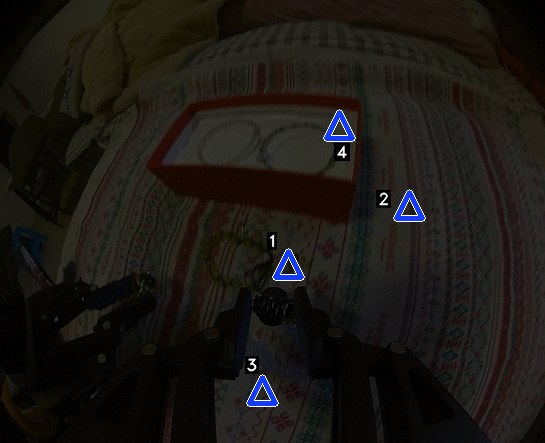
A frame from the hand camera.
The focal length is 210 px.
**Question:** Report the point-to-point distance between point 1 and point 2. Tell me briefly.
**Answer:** Close to 114 mm.

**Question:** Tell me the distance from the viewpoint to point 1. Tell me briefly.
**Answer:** About 158 mm.

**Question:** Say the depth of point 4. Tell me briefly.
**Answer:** Its depth is about 153 mm.

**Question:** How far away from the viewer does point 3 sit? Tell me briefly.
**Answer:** It's about 129 mm away.

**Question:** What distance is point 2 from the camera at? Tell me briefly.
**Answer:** 148 mm, roughly.

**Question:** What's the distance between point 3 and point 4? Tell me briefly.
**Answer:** I get 220 mm.

